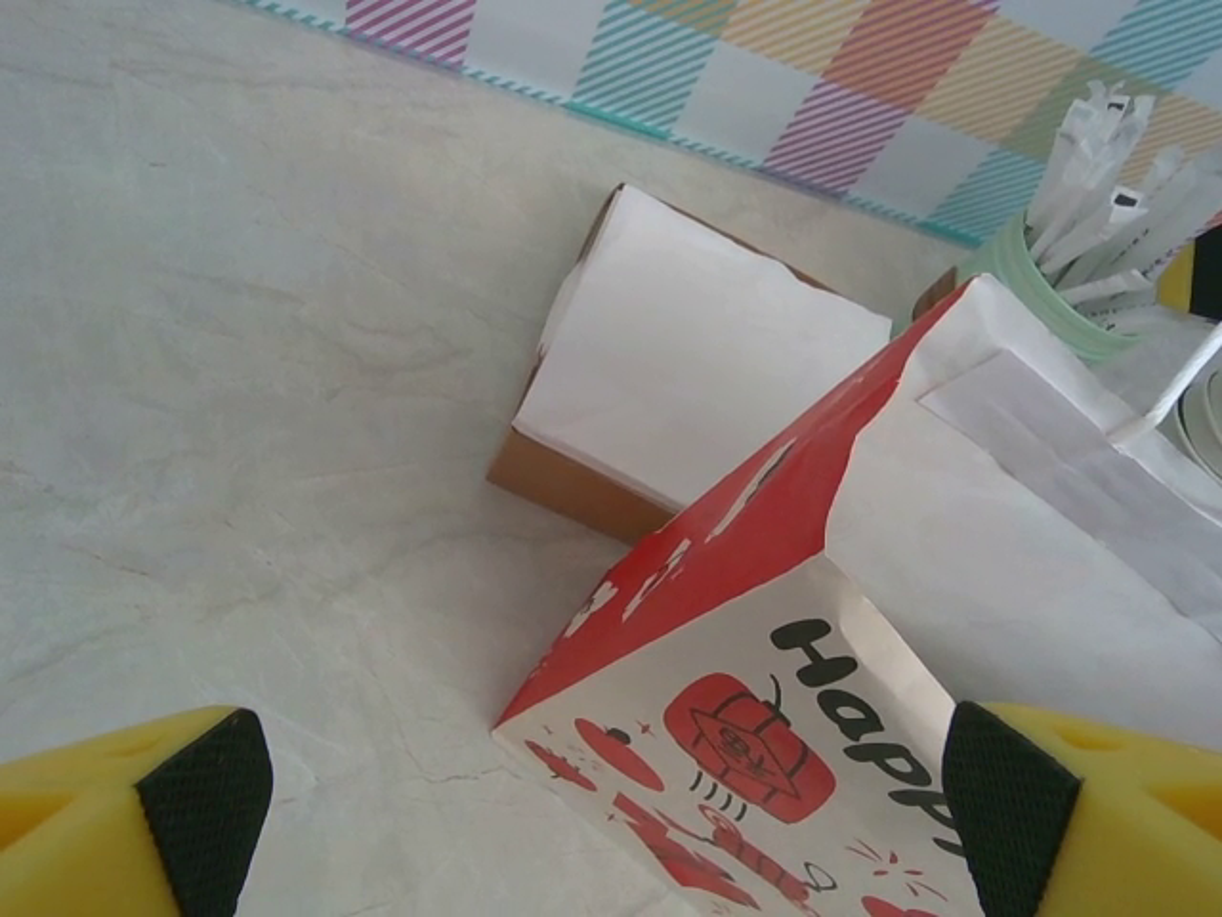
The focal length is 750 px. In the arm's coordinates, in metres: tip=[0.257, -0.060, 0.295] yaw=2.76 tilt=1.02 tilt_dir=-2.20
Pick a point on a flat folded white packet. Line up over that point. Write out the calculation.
Flat folded white packet: at (1096, 470)
Going straight down, the gripper lands at: (369, 849)
Gap right in the picture ~ 0.168 m
Gap up in the picture ~ 0.089 m
Picture right, in the arm's axes = (cos(yaw), sin(yaw)) = (cos(2.76), sin(2.76)) = (-0.928, 0.372)
Picture up, in the arm's axes = (-sin(yaw), cos(yaw)) = (-0.372, -0.928)
Move = gap right * picture right + gap up * picture up = 0.168 * (-0.928, 0.372) + 0.089 * (-0.372, -0.928) = (-0.189, -0.020) m
New position = tip + move = (0.257, -0.060) + (-0.189, -0.020) = (0.068, -0.080) m
Length of the move = sqrt((-0.189)**2 + (-0.020)**2) = 0.190 m
Lined up to begin with (within 0.02 m)? 0.190 >= 0.02, so no
